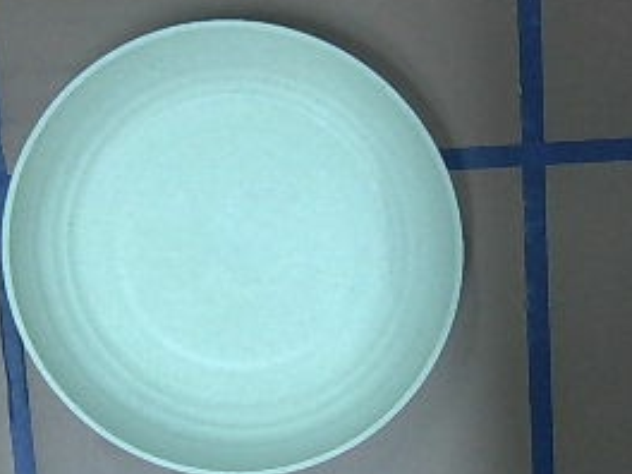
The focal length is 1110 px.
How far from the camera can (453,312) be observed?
47.5cm

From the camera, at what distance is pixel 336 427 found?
0.496 m

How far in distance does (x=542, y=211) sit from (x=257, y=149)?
0.427 feet

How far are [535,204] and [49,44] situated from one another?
9.01 inches

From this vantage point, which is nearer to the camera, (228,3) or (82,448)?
(228,3)

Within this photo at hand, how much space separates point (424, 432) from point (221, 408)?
0.310ft

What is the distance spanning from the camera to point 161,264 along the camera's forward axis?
1.654ft

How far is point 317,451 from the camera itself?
0.493m

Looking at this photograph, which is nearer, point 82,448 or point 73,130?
point 73,130

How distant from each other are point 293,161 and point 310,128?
17 mm

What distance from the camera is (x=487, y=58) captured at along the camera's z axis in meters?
0.487

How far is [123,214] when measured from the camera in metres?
0.502

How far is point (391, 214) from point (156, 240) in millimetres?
107

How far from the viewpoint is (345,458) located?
51.5 centimetres

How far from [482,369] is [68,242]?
197 millimetres

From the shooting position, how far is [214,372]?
0.509 m

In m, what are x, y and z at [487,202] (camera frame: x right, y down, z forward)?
(0.077, -0.015, 0.495)

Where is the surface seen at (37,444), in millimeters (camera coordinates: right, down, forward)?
(-132, 98, 524)

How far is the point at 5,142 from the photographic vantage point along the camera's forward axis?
505 millimetres

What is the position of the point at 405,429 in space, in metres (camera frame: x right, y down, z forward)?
(0.042, 0.089, 0.512)
